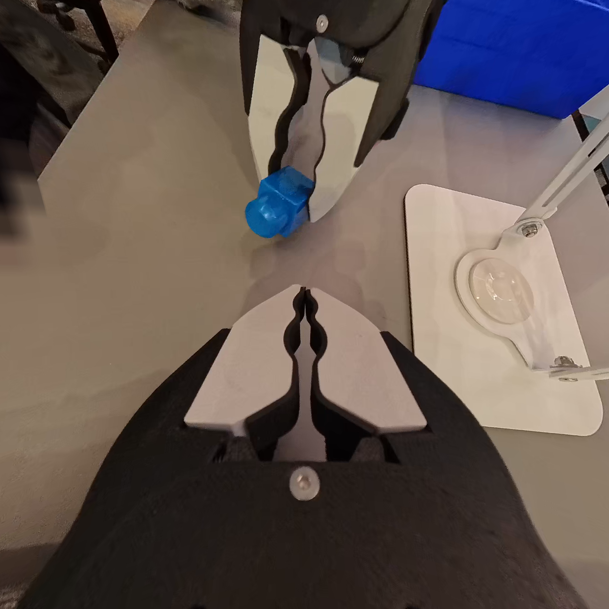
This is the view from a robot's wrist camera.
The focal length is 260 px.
### Looking at this photo, is the blue bin at pixel (514, 56) or the grey table at pixel (132, 280) farther from where the picture was taken?
A: the grey table B: the blue bin
B: the blue bin

### Distance from the blue bin at pixel (514, 56) to the spot at (102, 448)?
A: 1.185 m B: 0.540 m C: 0.800 m D: 0.365 m
B: 0.540 m

### what depth is the spot at (304, 364) at
A: 0.085 m B: 0.182 m
B: 0.182 m

### Tell me how far into the scene the spot at (599, 353) sits, measured from the camera.
A: 0.429 m B: 0.071 m C: 0.236 m D: 0.130 m
C: 0.236 m

### Estimate the distance that separates the spot at (72, 214) and the grey table at pixel (132, 280).
A: 0.017 m B: 0.070 m C: 0.044 m D: 0.028 m
B: 0.070 m

### What's the camera's distance to the spot at (72, 214)?
A: 0.188 m B: 0.277 m C: 0.407 m
A: 0.188 m

